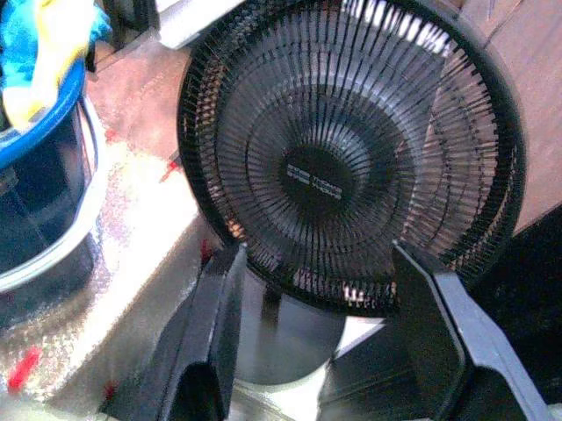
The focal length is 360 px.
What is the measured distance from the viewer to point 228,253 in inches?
3.98

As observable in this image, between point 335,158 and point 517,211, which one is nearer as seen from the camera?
point 517,211

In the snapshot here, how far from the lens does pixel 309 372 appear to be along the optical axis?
2.345 feet

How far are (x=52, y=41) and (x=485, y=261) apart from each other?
1.353 ft

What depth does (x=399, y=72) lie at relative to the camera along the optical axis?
10.60 inches

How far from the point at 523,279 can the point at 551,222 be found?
51 millimetres

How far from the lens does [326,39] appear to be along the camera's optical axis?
28.6 centimetres

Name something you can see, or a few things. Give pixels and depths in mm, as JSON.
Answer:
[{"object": "black round fan", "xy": [351, 149], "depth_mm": 318}]

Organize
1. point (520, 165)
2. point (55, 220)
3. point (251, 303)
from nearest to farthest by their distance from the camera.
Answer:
point (520, 165), point (55, 220), point (251, 303)

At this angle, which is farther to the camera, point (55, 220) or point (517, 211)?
point (55, 220)

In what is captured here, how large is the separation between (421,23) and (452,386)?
24.0cm

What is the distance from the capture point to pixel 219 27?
31.8 cm

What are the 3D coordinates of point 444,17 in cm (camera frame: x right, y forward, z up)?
(10.6, 22.5, 12.3)

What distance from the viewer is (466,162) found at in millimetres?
278

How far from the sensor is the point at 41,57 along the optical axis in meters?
0.298

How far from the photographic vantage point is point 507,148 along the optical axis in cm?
25.4

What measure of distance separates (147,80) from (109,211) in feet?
2.101

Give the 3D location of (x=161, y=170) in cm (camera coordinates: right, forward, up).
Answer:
(-21.0, 63.2, 6.8)
